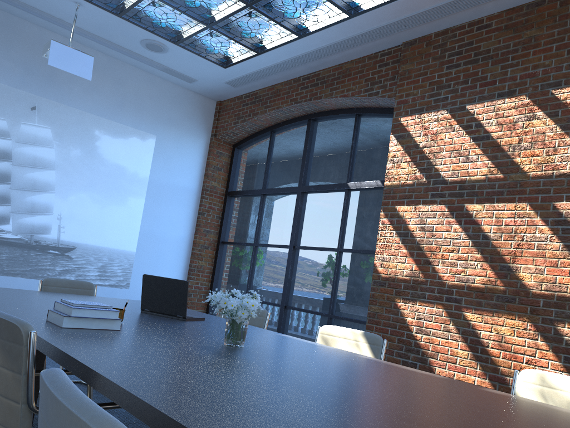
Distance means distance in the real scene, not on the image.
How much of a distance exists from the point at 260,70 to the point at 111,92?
219 cm

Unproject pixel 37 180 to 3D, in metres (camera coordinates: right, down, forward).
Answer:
(-3.23, -0.69, 6.45)

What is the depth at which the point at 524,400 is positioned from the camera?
221cm

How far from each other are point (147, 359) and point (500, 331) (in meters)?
3.27

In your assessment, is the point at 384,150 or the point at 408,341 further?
the point at 384,150

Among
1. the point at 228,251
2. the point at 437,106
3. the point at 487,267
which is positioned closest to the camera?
the point at 487,267

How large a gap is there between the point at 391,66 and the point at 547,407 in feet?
14.3

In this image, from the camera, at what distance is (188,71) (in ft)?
23.5

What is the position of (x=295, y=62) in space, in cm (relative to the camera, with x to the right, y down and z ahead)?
(14, -220, 634)

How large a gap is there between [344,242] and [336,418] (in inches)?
192

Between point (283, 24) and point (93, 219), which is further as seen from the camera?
point (93, 219)

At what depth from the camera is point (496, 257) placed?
14.0 feet

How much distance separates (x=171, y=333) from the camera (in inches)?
107

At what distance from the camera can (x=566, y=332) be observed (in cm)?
377

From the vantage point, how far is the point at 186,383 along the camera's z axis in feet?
5.21

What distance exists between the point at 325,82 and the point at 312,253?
2.24 metres

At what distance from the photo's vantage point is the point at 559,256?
391cm

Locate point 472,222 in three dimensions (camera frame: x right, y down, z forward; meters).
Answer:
(1.71, -0.10, 4.49)

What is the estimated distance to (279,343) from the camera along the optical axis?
3013mm

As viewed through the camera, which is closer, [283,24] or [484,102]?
[484,102]

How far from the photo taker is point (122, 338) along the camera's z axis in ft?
7.52

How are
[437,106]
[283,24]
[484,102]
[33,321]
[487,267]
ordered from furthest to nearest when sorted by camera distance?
1. [283,24]
2. [437,106]
3. [484,102]
4. [487,267]
5. [33,321]

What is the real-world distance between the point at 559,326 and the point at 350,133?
359 cm
